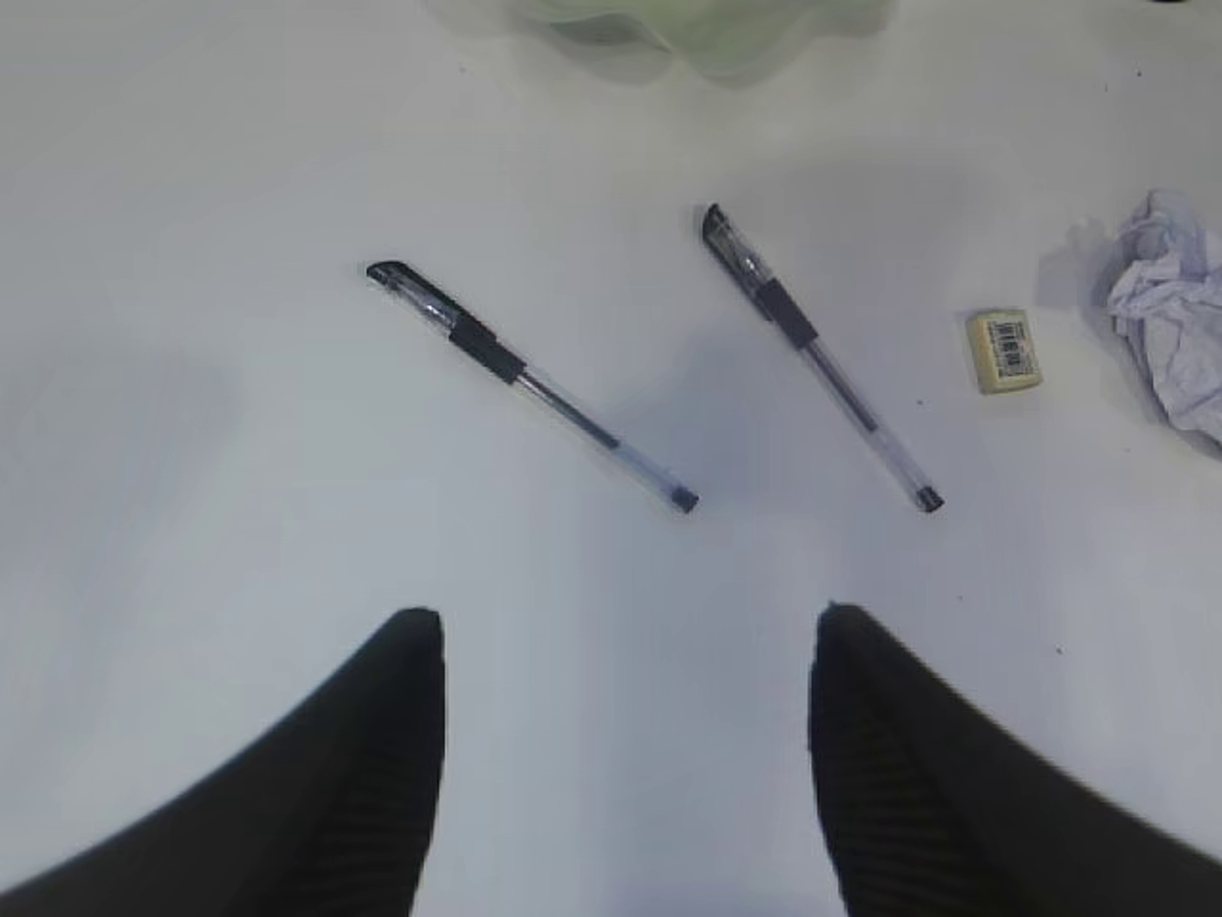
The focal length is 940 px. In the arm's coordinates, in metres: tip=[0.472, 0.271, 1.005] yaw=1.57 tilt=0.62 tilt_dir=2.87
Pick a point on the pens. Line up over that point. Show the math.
Pens: at (531, 386)
Going straight down, the gripper lands at: (501, 654)
Error right in the image ≈ 0.007 m
Error up in the image ≈ 0.099 m
Image right, in the arm's axes = (cos(yaw), sin(yaw)) = (cos(1.57), sin(1.57)) = (0.001, 1.000)
Image up, in the arm's axes = (-sin(yaw), cos(yaw)) = (-1.000, 0.001)
Move = error right · image right + error up · image up = 0.007 · (0.001, 1.000) + 0.099 · (-1.000, 0.001) = (-0.099, 0.007) m
New position = tip + move = (0.472, 0.271) + (-0.099, 0.007) = (0.373, 0.278) m
Length of the move = √((-0.099)² + 0.007²) = 0.099 m
Lined up to begin with (within 0.02 m)? 0.099 ≥ 0.02, so no
